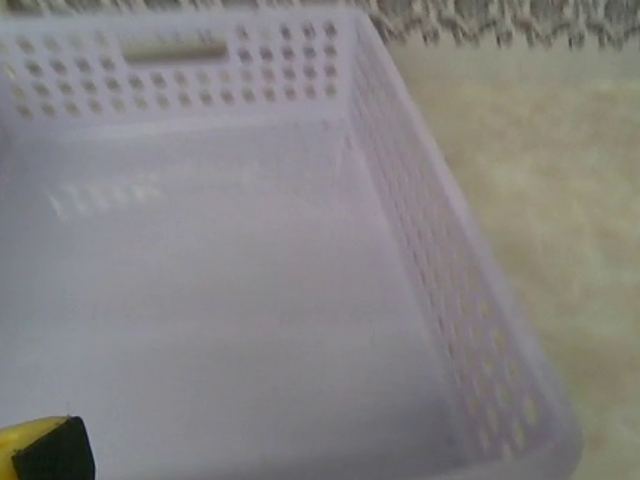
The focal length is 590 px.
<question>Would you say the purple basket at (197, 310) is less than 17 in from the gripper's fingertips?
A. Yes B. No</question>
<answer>A.</answer>
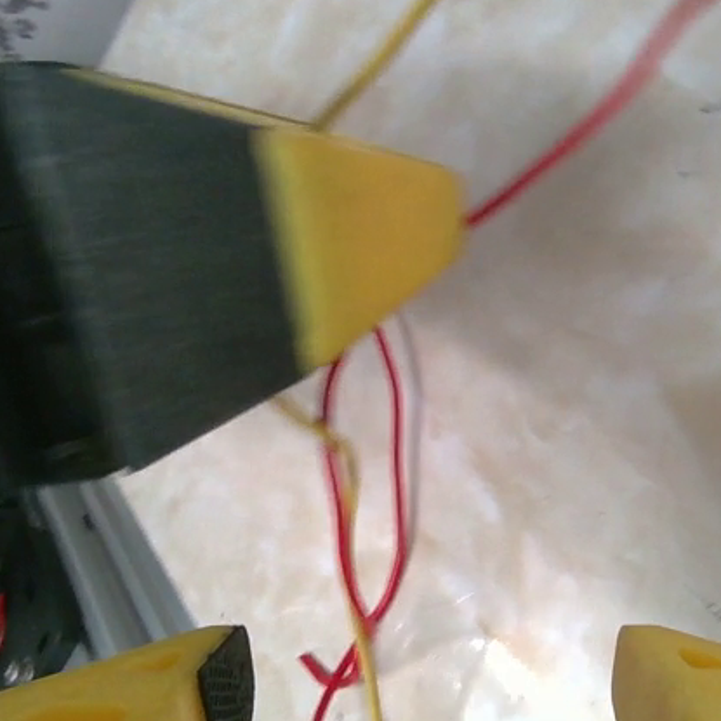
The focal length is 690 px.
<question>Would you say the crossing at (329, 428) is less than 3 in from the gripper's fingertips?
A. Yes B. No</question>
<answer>B.</answer>
